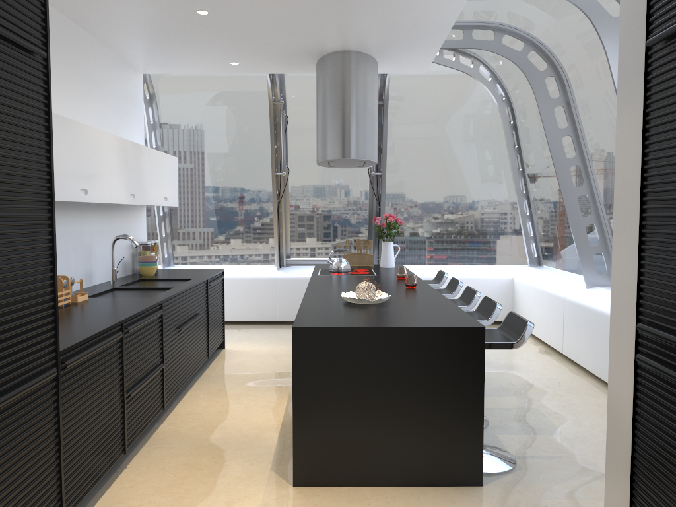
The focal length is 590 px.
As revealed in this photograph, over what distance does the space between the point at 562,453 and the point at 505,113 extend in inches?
187

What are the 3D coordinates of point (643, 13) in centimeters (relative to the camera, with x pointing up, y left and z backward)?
(94, -120, -229)

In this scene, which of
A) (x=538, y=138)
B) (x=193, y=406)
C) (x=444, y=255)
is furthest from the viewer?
(x=444, y=255)

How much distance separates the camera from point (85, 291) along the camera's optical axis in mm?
4440

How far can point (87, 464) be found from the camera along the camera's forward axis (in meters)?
2.81

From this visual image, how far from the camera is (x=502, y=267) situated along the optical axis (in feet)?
25.8

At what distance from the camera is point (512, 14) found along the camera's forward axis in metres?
5.25

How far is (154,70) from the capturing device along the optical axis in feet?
19.5

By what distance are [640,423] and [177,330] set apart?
3.18 metres

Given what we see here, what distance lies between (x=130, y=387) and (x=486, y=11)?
4.30m

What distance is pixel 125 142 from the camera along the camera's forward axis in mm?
4624

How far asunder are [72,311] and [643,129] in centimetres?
317

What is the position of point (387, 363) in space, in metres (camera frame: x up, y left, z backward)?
(-0.57, -0.26, -3.06)

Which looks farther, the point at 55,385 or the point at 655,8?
the point at 55,385

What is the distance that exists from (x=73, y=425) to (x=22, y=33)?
167 centimetres

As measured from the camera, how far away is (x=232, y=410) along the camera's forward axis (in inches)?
169

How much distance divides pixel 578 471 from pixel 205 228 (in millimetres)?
5773

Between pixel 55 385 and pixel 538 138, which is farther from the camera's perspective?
pixel 538 138

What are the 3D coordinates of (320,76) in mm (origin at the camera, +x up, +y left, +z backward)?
(1662, 164, -5490)

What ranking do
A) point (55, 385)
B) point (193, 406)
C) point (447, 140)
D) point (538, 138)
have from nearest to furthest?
point (55, 385)
point (193, 406)
point (538, 138)
point (447, 140)

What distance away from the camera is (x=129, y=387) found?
3.36m

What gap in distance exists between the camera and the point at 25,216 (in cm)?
224

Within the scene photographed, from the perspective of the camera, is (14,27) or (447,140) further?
(447,140)
